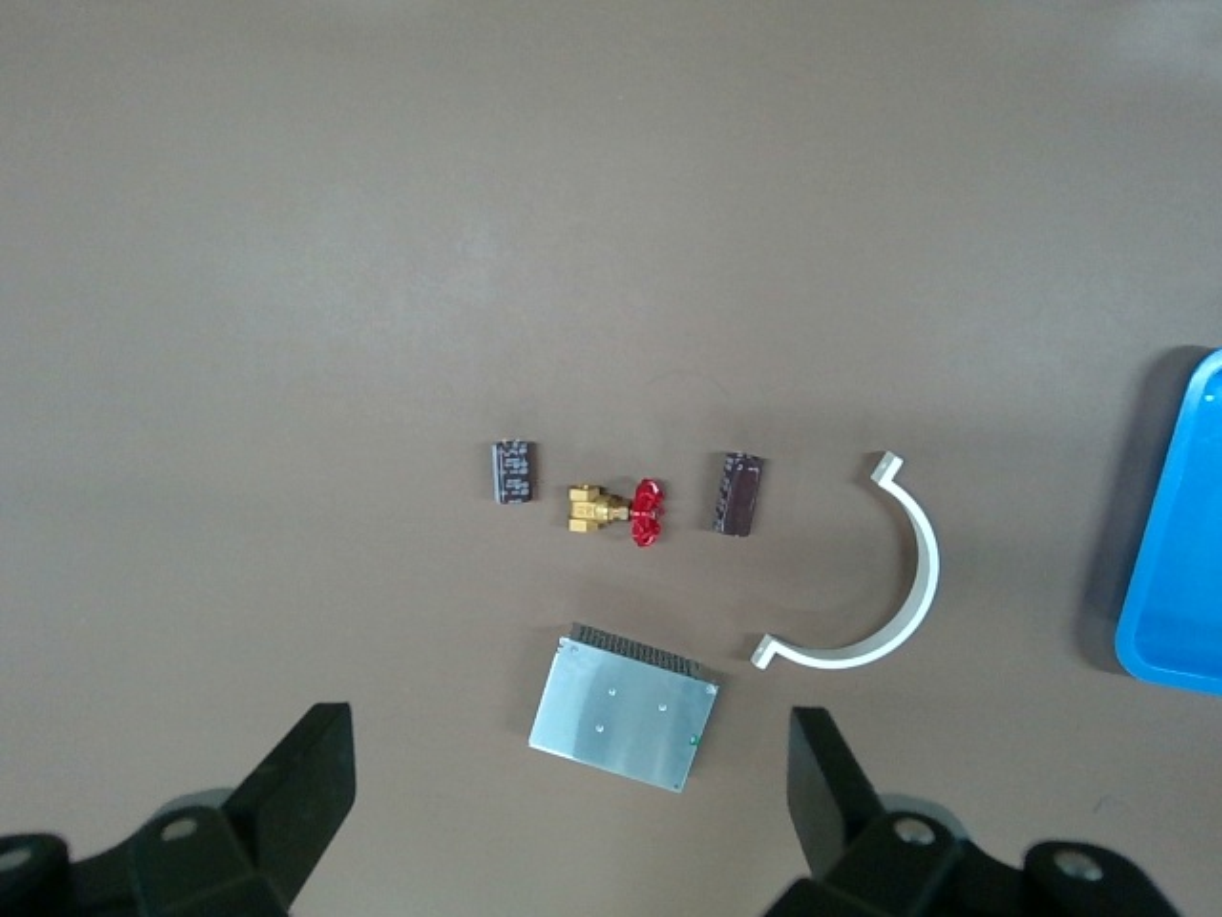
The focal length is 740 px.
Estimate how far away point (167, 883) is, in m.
0.092
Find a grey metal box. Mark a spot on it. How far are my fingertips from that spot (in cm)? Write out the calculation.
Where the fingertips would meet: at (570, 746), depth ≈ 16.4 cm
Grey metal box: at (625, 705), depth ≈ 58.3 cm
Forward = object depth - fingertip depth = 58.3 - 16.4 = 41.9 cm
Right of the fingertips ≈ 1.7 cm
Down from the fingertips ≈ 12.6 cm
Straight-line distance = √(forward² + right² + down²) = √(41.9² + 1.7² + 12.6²) = 43.8 cm
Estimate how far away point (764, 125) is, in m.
0.550
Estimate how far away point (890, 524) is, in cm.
59.0
